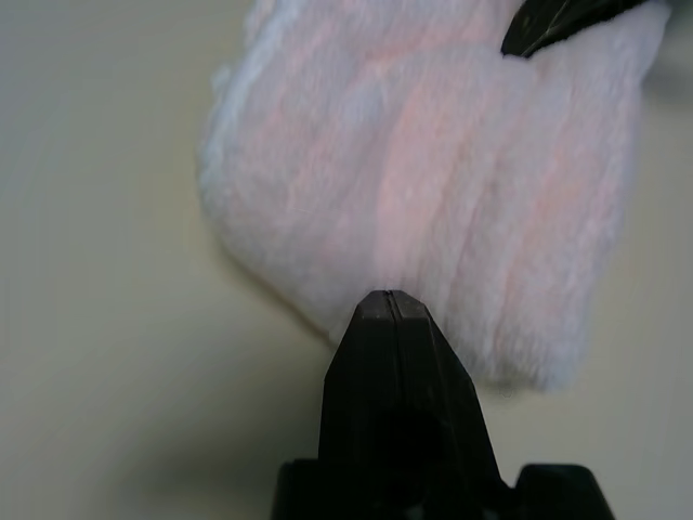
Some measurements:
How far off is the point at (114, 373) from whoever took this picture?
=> 14.6cm
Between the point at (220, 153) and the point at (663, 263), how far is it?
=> 15.2cm
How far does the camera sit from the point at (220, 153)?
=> 11.7cm
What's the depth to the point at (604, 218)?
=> 11.2cm
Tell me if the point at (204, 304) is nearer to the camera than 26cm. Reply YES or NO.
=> YES
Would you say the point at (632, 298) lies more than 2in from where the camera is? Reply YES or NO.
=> YES
